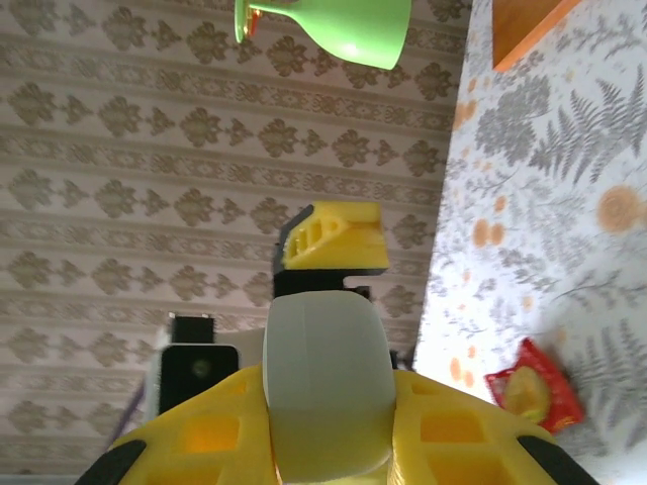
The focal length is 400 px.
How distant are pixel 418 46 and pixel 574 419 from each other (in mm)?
639

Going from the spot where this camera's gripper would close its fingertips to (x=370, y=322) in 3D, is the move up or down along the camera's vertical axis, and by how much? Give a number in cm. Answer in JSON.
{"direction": "up", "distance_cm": 1.8}

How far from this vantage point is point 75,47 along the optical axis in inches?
25.42

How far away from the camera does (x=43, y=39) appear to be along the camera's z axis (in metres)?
0.637

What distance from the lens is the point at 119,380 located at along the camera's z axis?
74.3cm

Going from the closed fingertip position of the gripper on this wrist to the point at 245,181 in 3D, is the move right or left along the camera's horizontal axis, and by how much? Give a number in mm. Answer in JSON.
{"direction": "left", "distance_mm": 149}

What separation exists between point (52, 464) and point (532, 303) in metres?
0.893

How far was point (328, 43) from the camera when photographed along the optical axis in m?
0.415

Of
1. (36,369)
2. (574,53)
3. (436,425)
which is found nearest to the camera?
(436,425)

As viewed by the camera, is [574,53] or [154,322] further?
[154,322]

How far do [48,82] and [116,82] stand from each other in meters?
0.108

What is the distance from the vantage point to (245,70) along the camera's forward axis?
687 millimetres

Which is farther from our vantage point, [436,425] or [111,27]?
[111,27]

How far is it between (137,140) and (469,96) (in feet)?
1.834

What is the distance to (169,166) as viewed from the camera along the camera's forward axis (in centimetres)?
69.6

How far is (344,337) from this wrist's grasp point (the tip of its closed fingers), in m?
0.018

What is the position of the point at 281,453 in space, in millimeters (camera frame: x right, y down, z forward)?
(-7, 32, 59)

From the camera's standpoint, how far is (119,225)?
700 millimetres

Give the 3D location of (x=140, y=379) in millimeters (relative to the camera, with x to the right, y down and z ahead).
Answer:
(-356, 262, 748)

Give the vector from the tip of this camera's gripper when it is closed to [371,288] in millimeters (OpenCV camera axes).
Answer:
(88, 56, 689)

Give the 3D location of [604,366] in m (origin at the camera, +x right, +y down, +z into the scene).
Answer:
(0.235, 0.105, 0.331)

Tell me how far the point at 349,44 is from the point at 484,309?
1.197 ft

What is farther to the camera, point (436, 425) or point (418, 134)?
point (418, 134)

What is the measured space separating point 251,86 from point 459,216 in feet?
1.380

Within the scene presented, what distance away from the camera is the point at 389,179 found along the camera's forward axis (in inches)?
29.60

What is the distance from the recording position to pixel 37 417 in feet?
2.404

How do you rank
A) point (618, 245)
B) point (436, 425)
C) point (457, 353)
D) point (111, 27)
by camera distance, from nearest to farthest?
point (436, 425) → point (618, 245) → point (457, 353) → point (111, 27)
